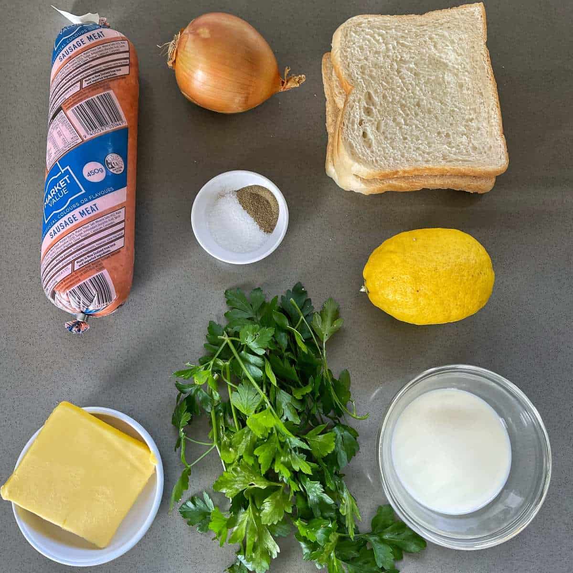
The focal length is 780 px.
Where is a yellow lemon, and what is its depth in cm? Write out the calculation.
Pixel: (429, 275)
Endpoints: (364, 278), (493, 274)
Size in pixels = sqrt((493 - 364)^2 + (278 - 274)^2) = 129 px
Actual size ≈ 8.2 cm
Depth = focal length * actual size / size in pixels = 780 * 8.2 / 129 = 49.6 cm
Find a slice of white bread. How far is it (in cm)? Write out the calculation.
Pixel: (380, 183)
Endpoints: (327, 118), (483, 192)
Size in pixels = sqrt((483 - 327)^2 + (192 - 118)^2) = 173 px
Actual size ≈ 11.8 cm
Depth = focal length * actual size / size in pixels = 780 * 11.8 / 173 = 53.2 cm
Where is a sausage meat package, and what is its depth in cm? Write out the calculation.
Pixel: (90, 171)
Endpoints: (86, 329), (95, 15)
Size in pixels = sqrt((95 - 86)^2 + (329 - 15)^2) = 314 px
Actual size ≈ 20.1 cm
Depth = focal length * actual size / size in pixels = 780 * 20.1 / 314 = 49.9 cm
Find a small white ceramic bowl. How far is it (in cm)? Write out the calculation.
Pixel: (128, 527)
Endpoints: (52, 559), (154, 441)
Size in pixels = sqrt((154 - 52)^2 + (559 - 441)^2) = 156 px
Actual size ≈ 10.0 cm
Depth = focal length * actual size / size in pixels = 780 * 10.0 / 156 = 50.0 cm
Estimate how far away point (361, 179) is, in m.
0.53
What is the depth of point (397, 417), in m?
0.51
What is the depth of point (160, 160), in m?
0.55
